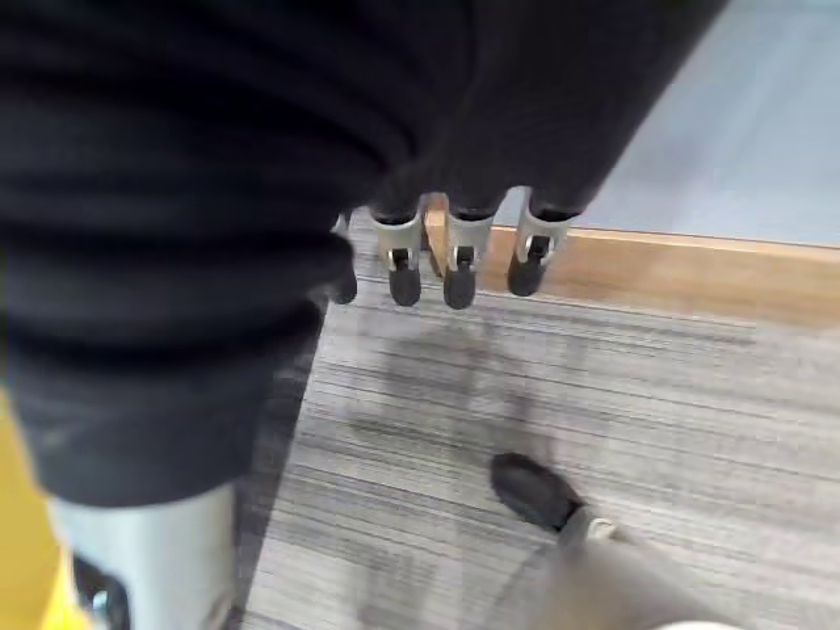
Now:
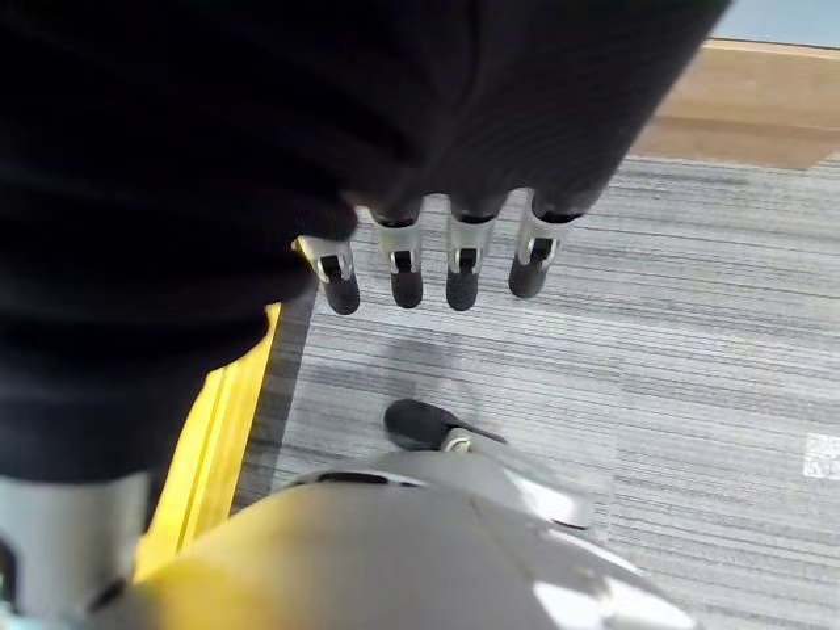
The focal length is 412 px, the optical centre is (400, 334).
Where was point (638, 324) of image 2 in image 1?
[630, 500]
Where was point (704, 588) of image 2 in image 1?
out of view
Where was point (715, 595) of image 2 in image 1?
out of view
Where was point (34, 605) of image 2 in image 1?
out of view
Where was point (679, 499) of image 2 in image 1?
out of view
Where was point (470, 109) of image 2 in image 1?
on the gripper
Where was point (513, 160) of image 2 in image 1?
on the gripper
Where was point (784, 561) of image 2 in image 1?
out of view
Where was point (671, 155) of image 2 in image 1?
[667, 308]
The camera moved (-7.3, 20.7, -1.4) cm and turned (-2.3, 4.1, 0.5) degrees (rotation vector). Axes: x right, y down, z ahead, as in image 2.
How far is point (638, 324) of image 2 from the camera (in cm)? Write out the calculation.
Same point in image 1: (630, 500)
Lens distortion: small
Corrected for the turn = (630, 500) rotated by (2.3, -4.1, -0.5) degrees = (591, 474)
Parallax in y = 474 − 324 = 150 px
Pixels from centre = 474 − 334 = 140 px
Depth = (focal length × move down − pixels from centre × move ahead) ÷ parallax = (412 × 20.7 − 140 × (-1.4)) ÷ 150 = (8528.4 − (-196)) ÷ 150 = 8724.4 ÷ 150 = 58.2 cm
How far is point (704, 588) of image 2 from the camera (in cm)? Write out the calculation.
Same point in image 1: out of view, so can't triangulate
Depth ≈ 52.7 cm
